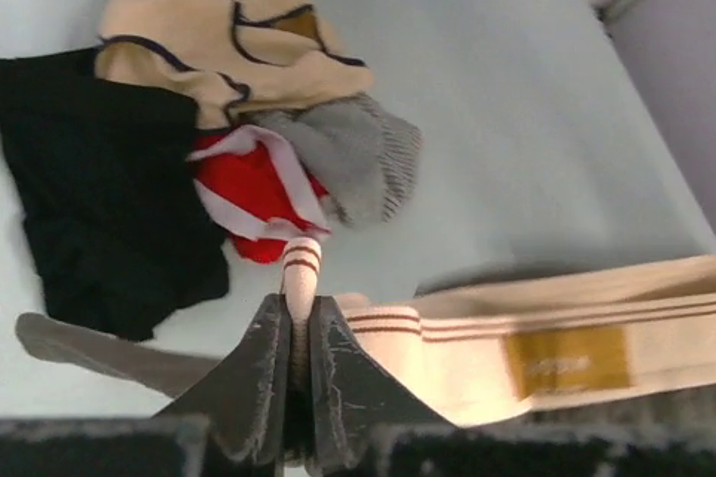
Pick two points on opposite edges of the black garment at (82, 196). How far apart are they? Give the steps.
Physical size ≈ 12.0 cm
Edges: (24, 210), (190, 172)
Size in the image = √((190 - 24)² + (210 - 172)²) = 170 px
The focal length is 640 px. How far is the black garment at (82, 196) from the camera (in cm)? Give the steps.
Distance = focal length × physical size / size in the image = 640 × 12.0 / 170 = 45.2 cm
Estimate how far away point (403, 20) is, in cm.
72.3
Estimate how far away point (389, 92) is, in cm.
66.3
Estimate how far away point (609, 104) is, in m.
0.82
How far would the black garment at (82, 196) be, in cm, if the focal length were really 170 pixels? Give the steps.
Distance = focal length × physical size / size in the image = 170 × 12.0 / 170 = 12.0 cm
